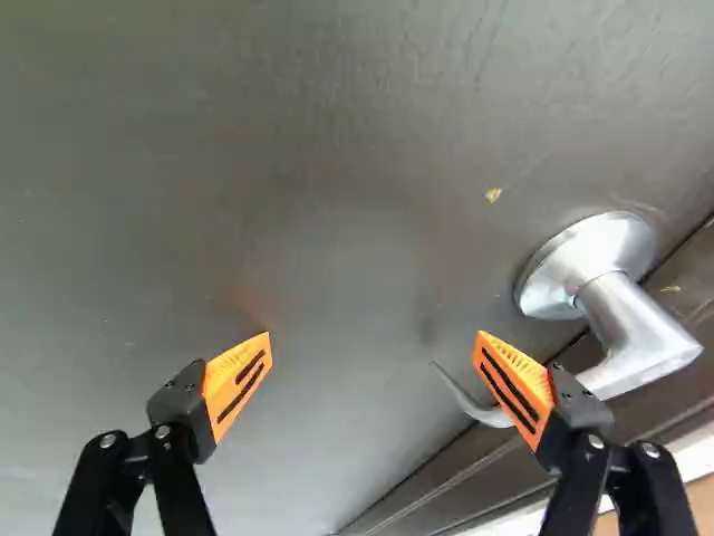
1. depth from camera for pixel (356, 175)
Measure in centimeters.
11.9 centimeters.
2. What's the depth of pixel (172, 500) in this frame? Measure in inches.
3.2 inches.
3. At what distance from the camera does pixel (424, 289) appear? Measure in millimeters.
169 millimeters.
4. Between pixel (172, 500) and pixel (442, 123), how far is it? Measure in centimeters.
16.5 centimeters.
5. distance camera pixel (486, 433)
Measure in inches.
12.0 inches.
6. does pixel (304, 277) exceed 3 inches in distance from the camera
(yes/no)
Yes.
